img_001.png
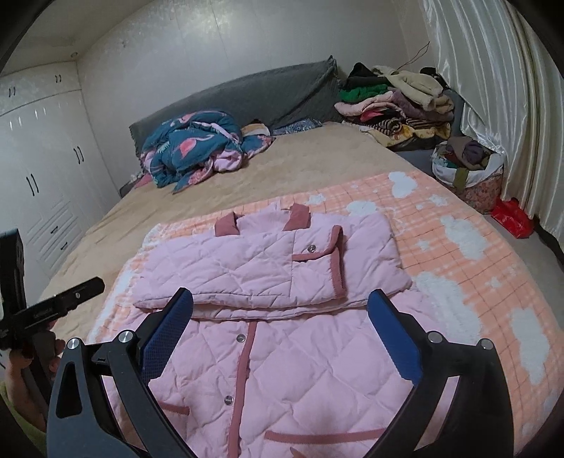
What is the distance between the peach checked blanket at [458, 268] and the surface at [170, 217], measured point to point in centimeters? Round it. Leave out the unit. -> 95
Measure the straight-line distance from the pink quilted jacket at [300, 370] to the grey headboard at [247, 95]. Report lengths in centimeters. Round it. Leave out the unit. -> 203
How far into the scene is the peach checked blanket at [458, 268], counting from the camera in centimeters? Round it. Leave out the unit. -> 30
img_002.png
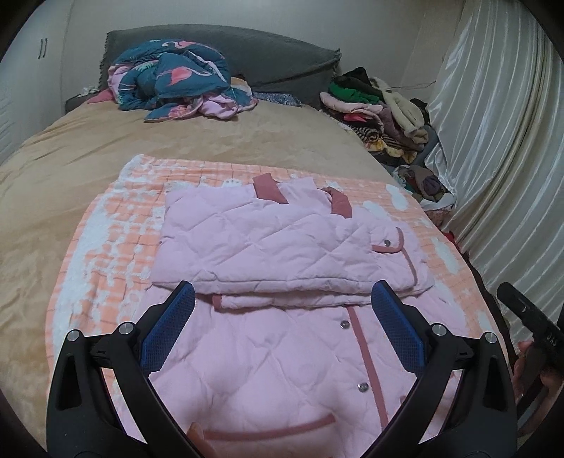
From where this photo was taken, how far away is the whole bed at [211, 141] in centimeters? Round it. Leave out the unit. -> 69
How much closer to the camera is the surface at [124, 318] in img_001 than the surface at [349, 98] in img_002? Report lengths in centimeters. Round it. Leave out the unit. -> 105
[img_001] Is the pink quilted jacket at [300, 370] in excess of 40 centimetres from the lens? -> no
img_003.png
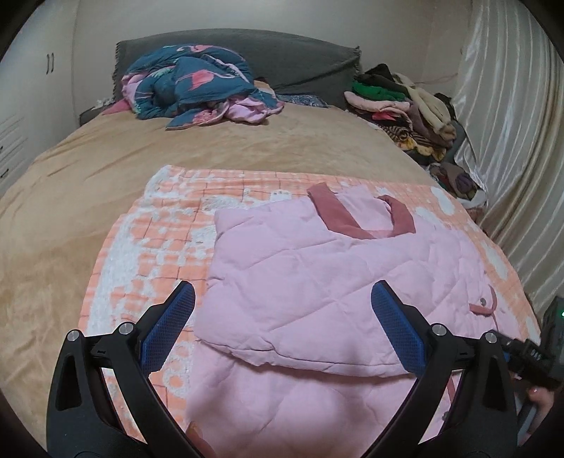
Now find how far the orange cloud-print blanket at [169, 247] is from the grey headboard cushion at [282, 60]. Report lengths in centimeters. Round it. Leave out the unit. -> 176
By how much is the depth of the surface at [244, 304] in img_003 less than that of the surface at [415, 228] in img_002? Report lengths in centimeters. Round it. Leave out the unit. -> 39
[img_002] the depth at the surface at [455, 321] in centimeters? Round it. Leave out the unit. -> 30
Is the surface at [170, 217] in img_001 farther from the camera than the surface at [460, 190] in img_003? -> no
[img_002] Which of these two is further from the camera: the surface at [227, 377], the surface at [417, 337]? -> surface at [227, 377]
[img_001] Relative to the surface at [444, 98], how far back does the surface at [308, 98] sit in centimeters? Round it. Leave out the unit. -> 62
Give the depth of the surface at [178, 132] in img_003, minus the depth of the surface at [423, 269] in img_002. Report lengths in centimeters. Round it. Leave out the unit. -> 35
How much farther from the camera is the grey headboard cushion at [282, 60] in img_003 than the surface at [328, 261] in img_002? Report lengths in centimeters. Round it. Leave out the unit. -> 109
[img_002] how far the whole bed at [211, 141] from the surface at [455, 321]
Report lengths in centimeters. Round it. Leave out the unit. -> 86
